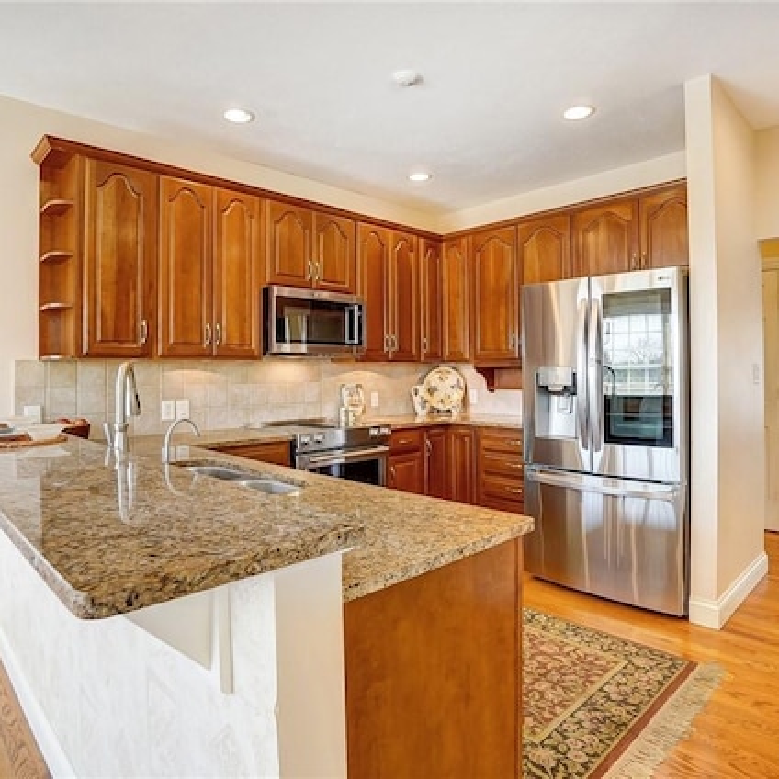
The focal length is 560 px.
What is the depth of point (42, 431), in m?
2.264
